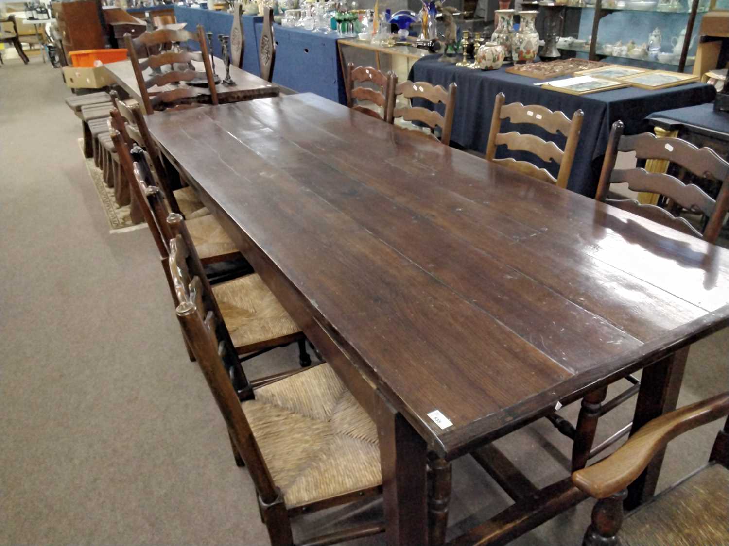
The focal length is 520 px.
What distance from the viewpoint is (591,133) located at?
8.09ft

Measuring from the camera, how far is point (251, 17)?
5.80 meters

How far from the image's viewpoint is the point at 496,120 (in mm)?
1872

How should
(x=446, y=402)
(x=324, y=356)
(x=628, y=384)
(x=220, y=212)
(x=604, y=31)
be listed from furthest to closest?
(x=604, y=31), (x=628, y=384), (x=220, y=212), (x=324, y=356), (x=446, y=402)

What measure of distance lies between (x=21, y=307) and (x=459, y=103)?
268 centimetres

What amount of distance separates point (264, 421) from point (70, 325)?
1.56m

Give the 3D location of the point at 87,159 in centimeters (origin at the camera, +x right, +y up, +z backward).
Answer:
(-233, 95, -436)

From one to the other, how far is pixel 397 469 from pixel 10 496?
134 centimetres

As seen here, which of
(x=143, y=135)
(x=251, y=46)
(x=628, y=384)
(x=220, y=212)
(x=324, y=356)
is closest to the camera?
(x=324, y=356)

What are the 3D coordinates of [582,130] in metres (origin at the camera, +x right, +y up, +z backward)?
(1.06, 0.69, -2.53)

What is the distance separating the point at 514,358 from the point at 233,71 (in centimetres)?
348

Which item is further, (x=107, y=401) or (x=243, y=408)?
(x=107, y=401)

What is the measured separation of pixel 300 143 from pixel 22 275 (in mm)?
1792

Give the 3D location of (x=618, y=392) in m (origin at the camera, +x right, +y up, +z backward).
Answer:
(0.87, -0.41, -1.78)

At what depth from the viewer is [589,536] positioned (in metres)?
0.80

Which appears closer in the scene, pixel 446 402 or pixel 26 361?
pixel 446 402

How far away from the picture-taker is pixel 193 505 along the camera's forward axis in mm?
1489

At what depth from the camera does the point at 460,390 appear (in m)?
0.81

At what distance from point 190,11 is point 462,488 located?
7691 mm

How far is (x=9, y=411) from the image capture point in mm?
1868

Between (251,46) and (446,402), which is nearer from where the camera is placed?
(446,402)

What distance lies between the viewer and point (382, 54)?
459cm

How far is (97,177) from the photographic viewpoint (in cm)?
395
